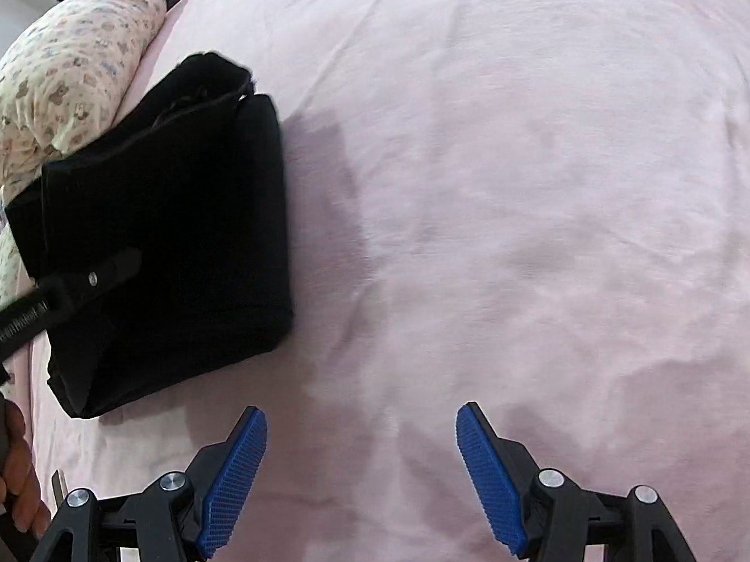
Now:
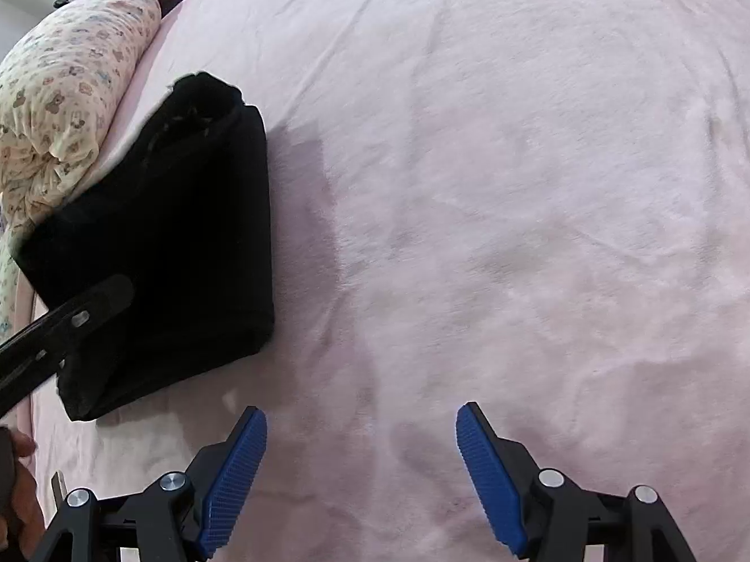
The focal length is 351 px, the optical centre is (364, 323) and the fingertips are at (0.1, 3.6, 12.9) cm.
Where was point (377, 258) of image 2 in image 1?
[402, 253]
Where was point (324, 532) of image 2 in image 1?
[343, 537]
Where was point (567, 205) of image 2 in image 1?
[595, 204]
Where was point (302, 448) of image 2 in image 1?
[322, 449]
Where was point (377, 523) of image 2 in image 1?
[398, 527]
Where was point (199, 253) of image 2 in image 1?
[211, 244]
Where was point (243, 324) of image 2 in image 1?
[256, 319]
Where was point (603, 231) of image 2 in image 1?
[630, 230]
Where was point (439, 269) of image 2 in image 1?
[467, 265]
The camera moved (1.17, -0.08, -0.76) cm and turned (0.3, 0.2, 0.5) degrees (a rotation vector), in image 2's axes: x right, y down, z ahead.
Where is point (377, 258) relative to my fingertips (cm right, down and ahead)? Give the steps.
Match in image 1: (402, 253)
Lens distortion: small
Corrected for the turn = (402, 253) rotated by (-0.3, -0.2, -0.5) degrees = (400, 255)
Disparity in x = 400 - 377 = 23 px
Pixels from centre = 400 - 364 = 36 px
Depth = (focal length · move right - pixels from centre · move ahead) / disparity = (351 · 1.17 - 36 · (-0.76)) / 23 = (410.67 - (-27.36)) / 23 = 438.03 / 23 = 19.0 cm
Right of the camera = (x - centre x) · depth / focal length = (377 - 364) · 19.0 / 351 = 0.7 cm
Down from the camera = (y - centre y) · depth / focal length = (258 - 323) · 19.0 / 351 = -3.5 cm
Offset = (right, down, depth) - fingertips = (0.7, -3.5, 19.0) - (0.1, 3.6, 12.9) = (0.6, -7.1, 6.1) cm
If I closed now, would that point be between the fingertips? no
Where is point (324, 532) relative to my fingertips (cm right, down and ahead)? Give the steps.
Match in image 1: (343, 537)
Lens distortion: too large to triangulate
Depth by eye ≈ 17.1 cm
Right of the camera ≈ -2.3 cm
Down from the camera ≈ 11.8 cm
Offset = (right, down, depth) - fingertips = (-2.3, 11.8, 17.1) - (0.1, 3.6, 12.9) = (-2.4, 8.2, 4.2) cm
If I closed now, would that point be between the fingertips? no
